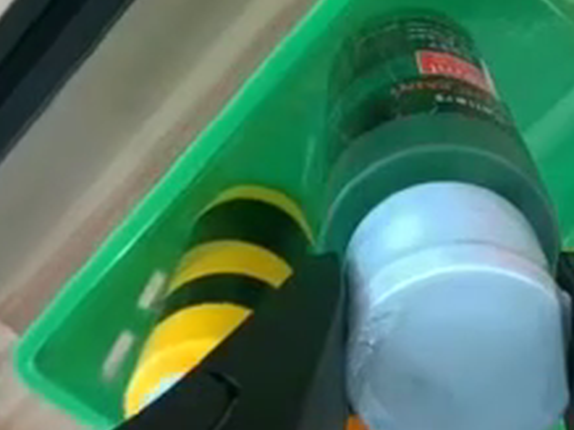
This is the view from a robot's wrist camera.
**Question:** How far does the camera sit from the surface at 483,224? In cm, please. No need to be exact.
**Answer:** 10 cm

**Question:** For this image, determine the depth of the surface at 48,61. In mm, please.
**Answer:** 205 mm

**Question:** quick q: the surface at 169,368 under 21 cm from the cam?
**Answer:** yes

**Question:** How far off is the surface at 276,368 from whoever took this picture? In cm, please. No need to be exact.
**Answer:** 7 cm

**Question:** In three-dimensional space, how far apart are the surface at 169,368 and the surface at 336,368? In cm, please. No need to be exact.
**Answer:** 8 cm

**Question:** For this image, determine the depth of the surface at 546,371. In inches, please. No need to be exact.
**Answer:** 4 in

